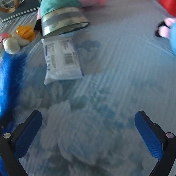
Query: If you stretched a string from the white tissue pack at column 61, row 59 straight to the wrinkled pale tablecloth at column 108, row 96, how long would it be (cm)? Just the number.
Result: 10
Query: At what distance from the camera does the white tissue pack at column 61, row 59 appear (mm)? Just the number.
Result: 197
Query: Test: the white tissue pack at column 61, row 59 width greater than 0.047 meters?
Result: Yes
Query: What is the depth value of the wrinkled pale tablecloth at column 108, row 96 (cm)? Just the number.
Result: 18
